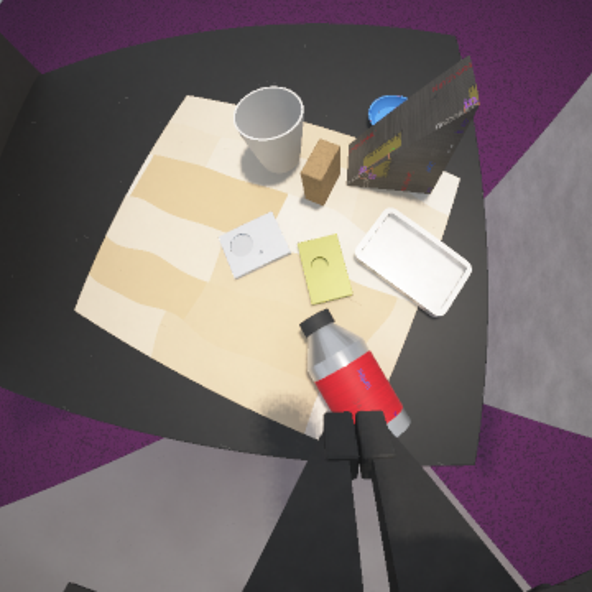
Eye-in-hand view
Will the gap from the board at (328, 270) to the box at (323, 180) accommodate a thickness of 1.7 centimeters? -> Yes
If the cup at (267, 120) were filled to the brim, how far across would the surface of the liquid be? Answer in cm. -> About 6.2 centimeters
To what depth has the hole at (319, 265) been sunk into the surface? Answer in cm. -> About 0.6 centimeters
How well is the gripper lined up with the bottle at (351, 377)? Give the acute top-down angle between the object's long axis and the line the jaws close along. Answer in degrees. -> About 60°
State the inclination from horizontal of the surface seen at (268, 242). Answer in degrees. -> About 1°
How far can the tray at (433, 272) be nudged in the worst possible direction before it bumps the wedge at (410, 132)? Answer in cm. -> About 2.7 centimeters
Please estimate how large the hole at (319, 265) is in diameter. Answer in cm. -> About 1.7 centimeters
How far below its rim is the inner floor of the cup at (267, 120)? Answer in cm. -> About 7.6 centimeters
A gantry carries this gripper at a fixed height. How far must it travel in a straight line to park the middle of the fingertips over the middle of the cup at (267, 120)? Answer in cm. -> About 24.2 centimeters
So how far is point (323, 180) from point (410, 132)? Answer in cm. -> About 9.0 centimeters
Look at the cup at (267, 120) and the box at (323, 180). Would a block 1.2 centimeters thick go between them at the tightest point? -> Yes
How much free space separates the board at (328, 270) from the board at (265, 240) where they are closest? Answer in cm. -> About 0.8 centimeters
